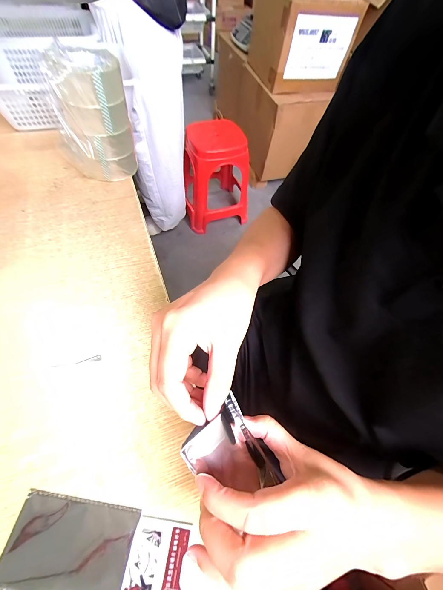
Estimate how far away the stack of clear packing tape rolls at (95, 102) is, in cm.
45.5
